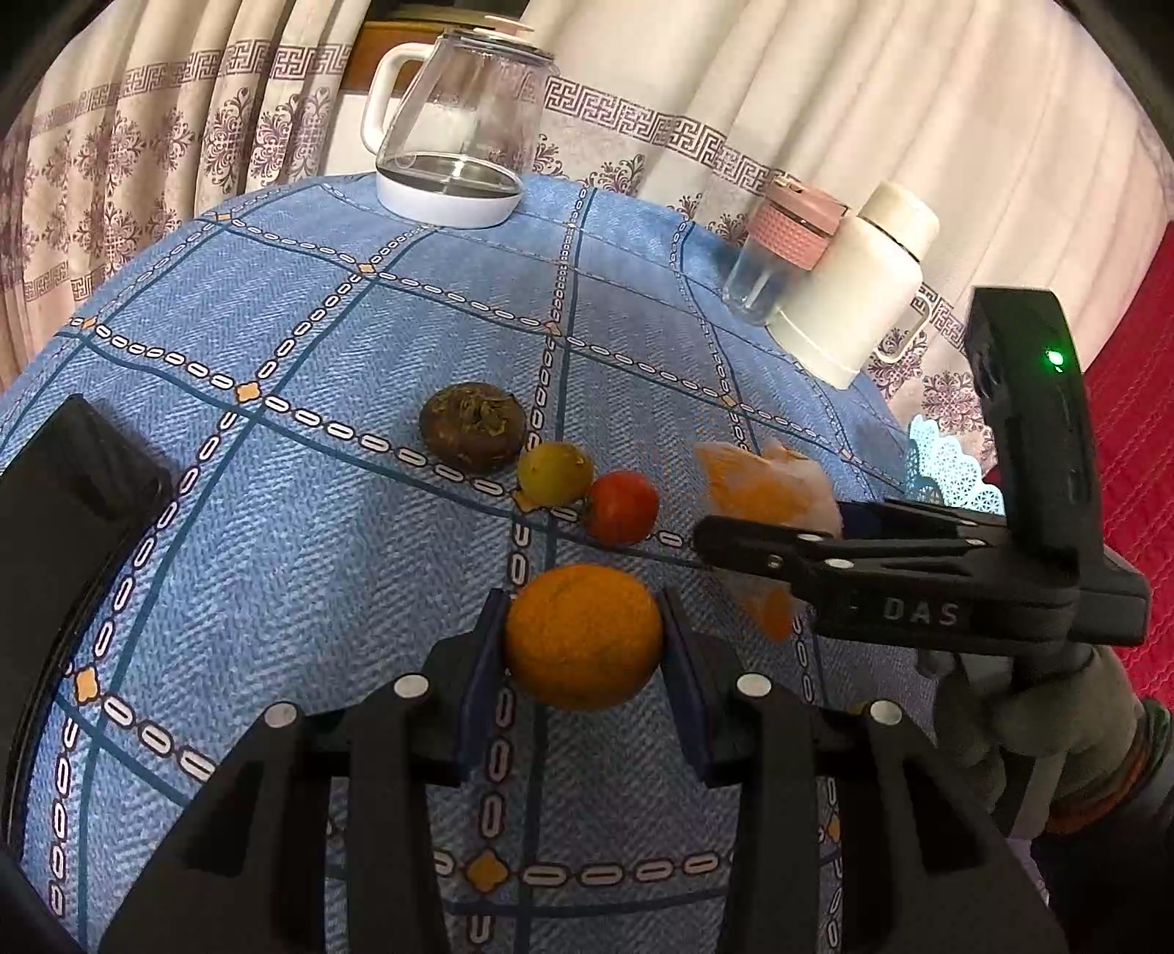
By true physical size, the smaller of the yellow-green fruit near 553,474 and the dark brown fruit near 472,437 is the yellow-green fruit.
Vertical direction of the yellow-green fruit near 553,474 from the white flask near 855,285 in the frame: down
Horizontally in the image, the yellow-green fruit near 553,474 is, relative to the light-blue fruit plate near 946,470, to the left.
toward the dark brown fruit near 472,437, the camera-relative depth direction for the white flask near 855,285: closer
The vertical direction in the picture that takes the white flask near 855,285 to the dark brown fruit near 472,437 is down.
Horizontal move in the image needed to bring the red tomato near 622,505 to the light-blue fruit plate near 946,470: right.
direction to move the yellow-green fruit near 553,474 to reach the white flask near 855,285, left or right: right
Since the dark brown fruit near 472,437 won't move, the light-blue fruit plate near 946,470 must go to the left in the image to meet it.
